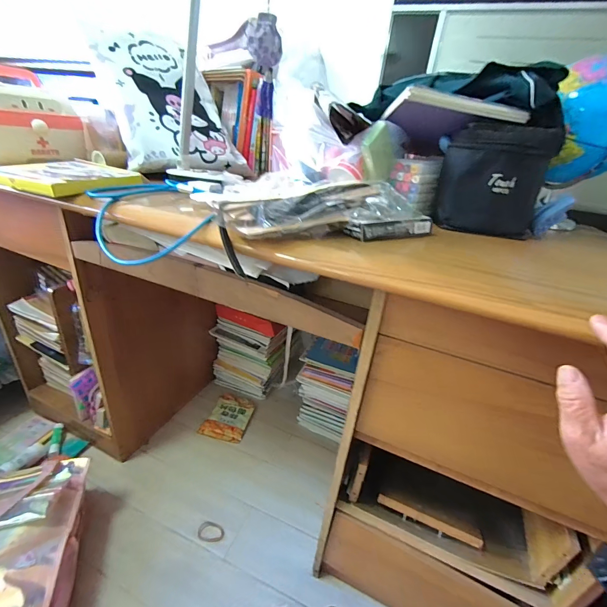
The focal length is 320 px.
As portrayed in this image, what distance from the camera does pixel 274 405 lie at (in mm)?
1153

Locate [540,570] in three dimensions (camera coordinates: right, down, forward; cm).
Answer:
(36.9, 41.5, 49.3)

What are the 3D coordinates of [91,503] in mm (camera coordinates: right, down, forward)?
(-524, 494, 782)

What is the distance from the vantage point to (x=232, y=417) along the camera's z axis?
1081 mm

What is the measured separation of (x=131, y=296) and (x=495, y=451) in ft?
2.639

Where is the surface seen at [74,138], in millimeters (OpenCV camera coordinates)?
(-517, -372, 716)

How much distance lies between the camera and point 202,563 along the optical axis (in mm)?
711

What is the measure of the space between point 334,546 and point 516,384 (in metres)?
0.536

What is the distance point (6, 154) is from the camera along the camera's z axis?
64.4 cm

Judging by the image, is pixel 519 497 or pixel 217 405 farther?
pixel 217 405

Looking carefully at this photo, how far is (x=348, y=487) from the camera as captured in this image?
1.962 ft

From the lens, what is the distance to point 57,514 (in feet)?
2.134

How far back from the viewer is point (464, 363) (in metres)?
0.398

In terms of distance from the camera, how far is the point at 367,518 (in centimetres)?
58.7

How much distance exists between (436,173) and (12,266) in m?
1.072

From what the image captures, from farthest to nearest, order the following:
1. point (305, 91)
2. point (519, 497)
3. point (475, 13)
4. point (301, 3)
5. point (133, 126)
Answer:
point (301, 3)
point (475, 13)
point (133, 126)
point (305, 91)
point (519, 497)

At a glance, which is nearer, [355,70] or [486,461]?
[486,461]

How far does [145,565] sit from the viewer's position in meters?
0.693

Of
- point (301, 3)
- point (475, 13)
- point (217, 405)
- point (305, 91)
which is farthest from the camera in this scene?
point (217, 405)

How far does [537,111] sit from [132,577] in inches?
45.88

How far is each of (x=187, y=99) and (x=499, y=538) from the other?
1.037 m

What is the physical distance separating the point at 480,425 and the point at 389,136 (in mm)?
472
